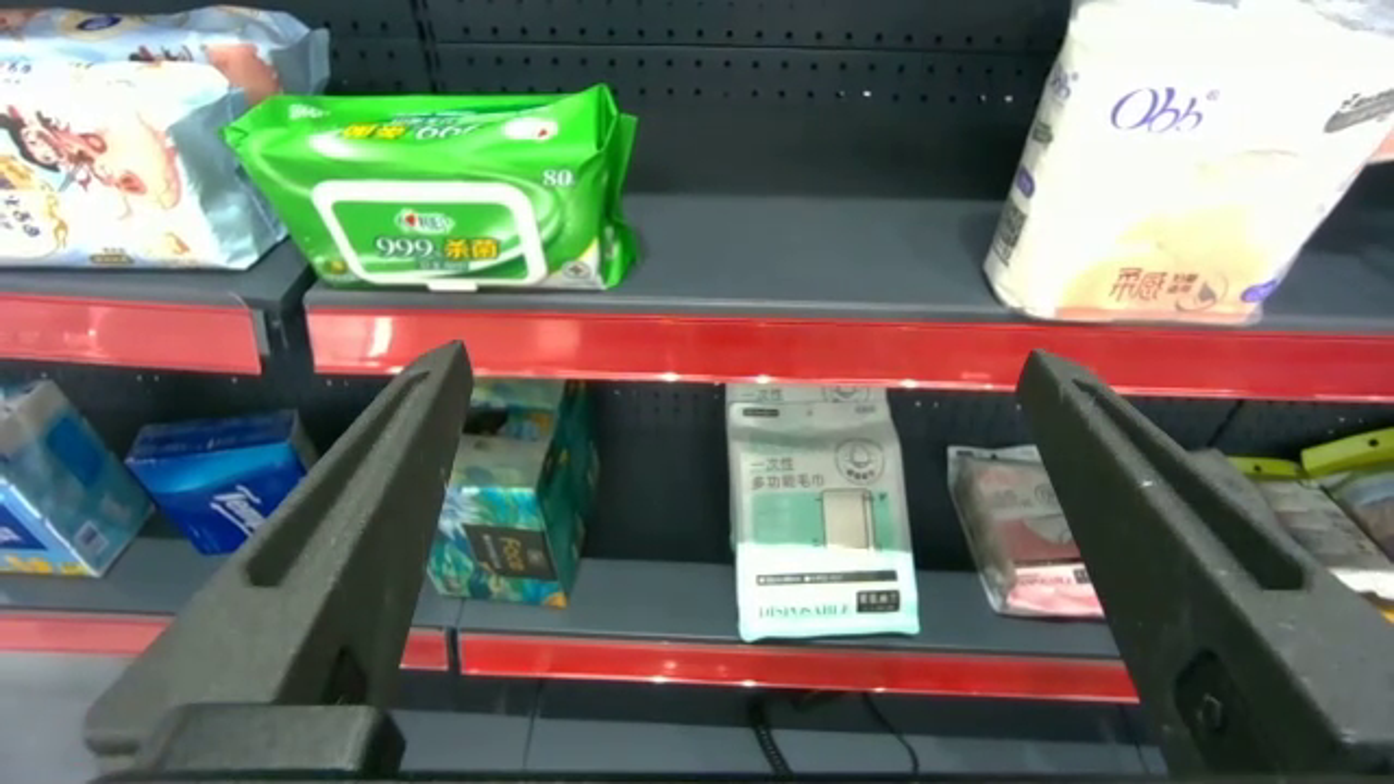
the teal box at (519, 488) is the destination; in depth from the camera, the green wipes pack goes farther
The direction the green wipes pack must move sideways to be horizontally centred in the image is right.
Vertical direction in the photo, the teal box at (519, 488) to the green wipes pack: up.
